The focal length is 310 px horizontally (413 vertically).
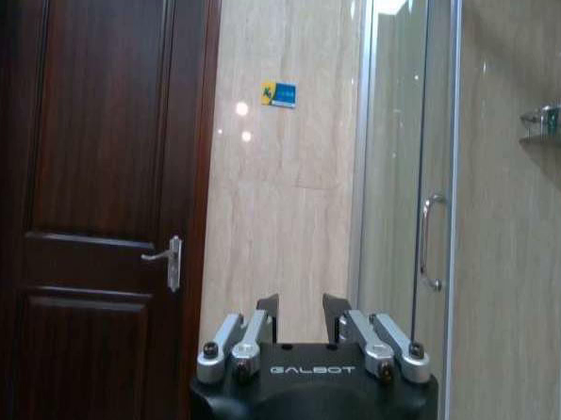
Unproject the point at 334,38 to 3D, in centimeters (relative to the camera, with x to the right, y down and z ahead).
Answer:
(19.7, -47.2, 110.7)

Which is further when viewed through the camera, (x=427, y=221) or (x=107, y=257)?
(x=107, y=257)

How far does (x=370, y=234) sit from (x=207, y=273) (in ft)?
1.85

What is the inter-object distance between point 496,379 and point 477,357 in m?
0.10

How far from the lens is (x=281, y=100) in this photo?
1.08 meters

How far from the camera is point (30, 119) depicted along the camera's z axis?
1073 millimetres

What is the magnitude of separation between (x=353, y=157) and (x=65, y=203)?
1.02 meters

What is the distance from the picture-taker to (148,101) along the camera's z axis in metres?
1.12

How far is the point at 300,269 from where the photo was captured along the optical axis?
41.66 inches

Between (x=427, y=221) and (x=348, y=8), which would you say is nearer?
(x=427, y=221)

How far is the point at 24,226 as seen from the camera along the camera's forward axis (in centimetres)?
106.0

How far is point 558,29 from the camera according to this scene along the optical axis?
119.1 cm

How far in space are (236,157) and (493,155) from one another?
0.98m

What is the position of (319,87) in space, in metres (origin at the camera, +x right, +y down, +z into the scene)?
(0.140, -0.333, 1.094)

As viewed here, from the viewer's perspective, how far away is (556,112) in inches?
44.02

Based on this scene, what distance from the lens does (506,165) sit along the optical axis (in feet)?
3.80

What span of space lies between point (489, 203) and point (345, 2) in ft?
2.61

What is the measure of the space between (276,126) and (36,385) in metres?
1.06

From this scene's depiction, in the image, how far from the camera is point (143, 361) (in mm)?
1084

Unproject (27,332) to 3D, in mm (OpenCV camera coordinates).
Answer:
(-859, 314, 1049)
